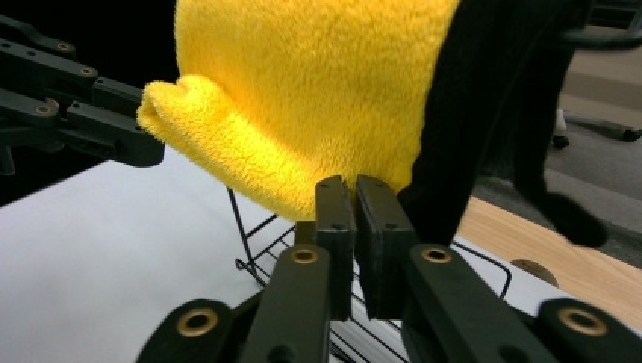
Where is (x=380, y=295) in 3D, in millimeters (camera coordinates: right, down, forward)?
(14, 27, 77)

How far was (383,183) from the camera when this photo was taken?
0.102 metres

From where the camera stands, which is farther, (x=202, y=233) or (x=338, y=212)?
(x=202, y=233)

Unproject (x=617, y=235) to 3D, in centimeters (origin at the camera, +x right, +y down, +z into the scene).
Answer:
(100.6, 18.3, 110.8)

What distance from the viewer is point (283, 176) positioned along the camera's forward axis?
0.127 metres

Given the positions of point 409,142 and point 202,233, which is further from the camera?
point 202,233

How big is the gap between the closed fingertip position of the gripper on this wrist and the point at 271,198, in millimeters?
33

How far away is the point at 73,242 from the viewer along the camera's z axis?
0.385 metres

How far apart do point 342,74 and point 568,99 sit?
1339mm

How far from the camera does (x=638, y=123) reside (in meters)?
1.021

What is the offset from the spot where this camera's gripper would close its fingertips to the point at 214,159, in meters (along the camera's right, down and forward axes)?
(-0.055, -0.016, 0.030)

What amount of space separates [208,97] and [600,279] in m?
0.408

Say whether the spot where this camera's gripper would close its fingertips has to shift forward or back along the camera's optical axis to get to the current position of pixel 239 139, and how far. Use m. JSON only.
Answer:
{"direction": "forward", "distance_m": 0.032}

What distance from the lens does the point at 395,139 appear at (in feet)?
0.318

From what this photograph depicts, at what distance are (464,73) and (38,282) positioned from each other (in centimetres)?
44.5

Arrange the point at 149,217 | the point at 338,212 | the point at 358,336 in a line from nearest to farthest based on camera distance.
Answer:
1. the point at 338,212
2. the point at 358,336
3. the point at 149,217

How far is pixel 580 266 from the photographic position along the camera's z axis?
0.345 meters

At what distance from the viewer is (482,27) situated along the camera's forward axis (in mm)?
92

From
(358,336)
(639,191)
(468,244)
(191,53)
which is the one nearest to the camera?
(191,53)

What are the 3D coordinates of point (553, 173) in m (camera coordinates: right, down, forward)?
(0.975, -0.034, 1.366)

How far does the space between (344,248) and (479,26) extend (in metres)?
0.073

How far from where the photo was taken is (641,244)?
1074 millimetres

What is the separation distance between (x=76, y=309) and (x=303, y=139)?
1.101 ft

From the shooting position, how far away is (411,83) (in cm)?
8.7

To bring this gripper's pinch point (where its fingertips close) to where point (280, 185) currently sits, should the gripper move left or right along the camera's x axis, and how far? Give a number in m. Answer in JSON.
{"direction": "left", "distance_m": 0.024}
